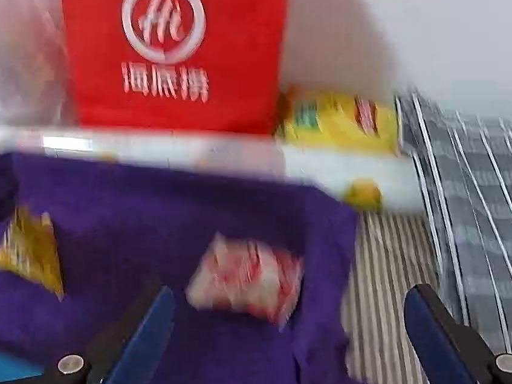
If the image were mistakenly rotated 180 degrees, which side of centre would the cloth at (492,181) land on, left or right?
left
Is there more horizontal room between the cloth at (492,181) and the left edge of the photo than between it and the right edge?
yes
